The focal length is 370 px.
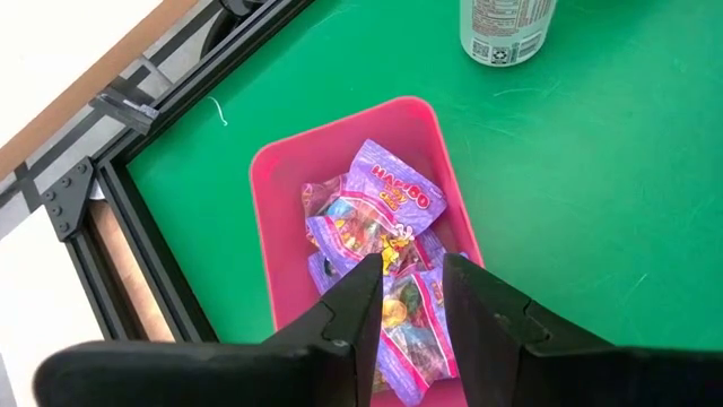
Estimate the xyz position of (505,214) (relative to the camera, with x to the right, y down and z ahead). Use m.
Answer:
(0.102, 0.005, 0.264)

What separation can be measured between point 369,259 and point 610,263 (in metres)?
0.22

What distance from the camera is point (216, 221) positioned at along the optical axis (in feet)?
1.06

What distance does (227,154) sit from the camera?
0.34 m

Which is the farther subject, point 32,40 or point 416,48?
point 32,40

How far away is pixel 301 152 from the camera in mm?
253

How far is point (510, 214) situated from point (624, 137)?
9.6cm

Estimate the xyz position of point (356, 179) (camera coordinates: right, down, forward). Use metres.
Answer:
(-0.005, -0.017, 0.229)

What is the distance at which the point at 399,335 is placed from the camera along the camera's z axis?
211 mm

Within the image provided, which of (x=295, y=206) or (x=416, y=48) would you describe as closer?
(x=295, y=206)

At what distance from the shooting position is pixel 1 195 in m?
1.66

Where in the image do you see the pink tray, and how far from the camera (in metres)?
(271,204), 0.258 metres

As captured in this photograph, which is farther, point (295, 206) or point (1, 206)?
point (1, 206)

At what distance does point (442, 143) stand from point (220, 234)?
209mm

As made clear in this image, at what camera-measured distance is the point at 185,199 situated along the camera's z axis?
0.34 metres

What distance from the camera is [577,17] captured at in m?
0.28

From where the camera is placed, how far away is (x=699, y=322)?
220 mm

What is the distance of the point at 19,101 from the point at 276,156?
0.42m
